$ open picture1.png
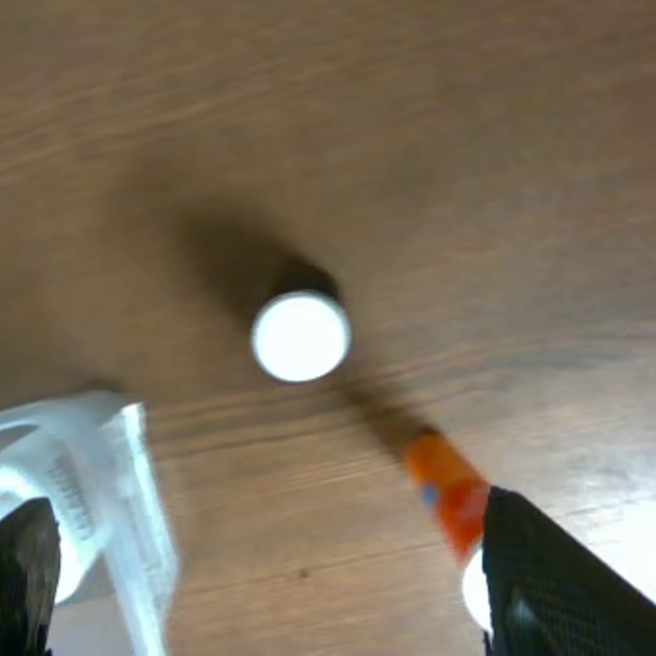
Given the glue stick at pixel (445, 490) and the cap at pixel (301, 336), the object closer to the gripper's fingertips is the cap.
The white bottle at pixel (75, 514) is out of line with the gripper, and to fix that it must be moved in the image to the right.
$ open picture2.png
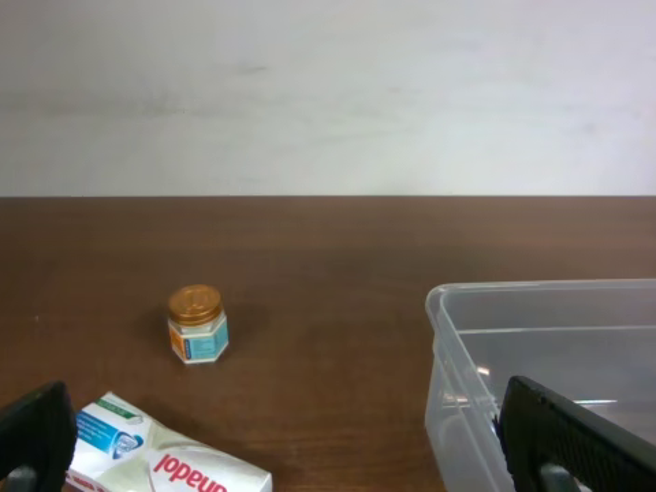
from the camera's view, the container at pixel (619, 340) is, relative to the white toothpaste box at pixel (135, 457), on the right.
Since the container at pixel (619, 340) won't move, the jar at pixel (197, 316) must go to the right in the image to meet it.
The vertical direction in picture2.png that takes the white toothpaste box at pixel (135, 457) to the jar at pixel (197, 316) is up.
